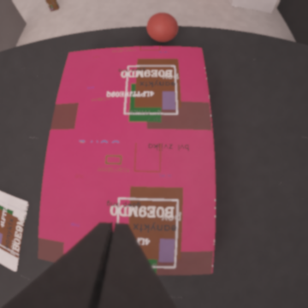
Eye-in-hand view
Along the optical axis, what's the offset from the ball at (162, 26) to the spot at (38, 10)? Report lengths in cm. Use a full sentence. -> The extra depth of the spot at (38, 10) over the ball at (162, 26) is 97.8 centimeters.
Under 40 centimeters from the camera, the card at (6, 229)? (yes/no) -> Yes
In the actual world, the card at (6, 229) is how far from the ball at (162, 26)? Report lengths in cm. Use a full sentence. -> From the card at (6, 229) to the ball at (162, 26) it is 29.8 centimeters.
What distance separates the book at (133, 156) from the camera? Report lengths in cm. Use a full sentence. -> The depth at the book at (133, 156) is 18.1 centimeters.
Tell me how far into the scene the spot at (54, 251) sits, measured from the camera. Report lengths in cm. Use a full sentence. -> The spot at (54, 251) lies at roughly 15.8 centimeters from the camera.
is the spot at (121, 35) closer than 18 centimeters to the camera
(yes/no) -> No
Which one is more distant from the lens: the spot at (73, 90) or the spot at (205, 288)? Use a full sentence. -> Looking at the spot at (73, 90) and the spot at (205, 288), the one further back is the spot at (73, 90).
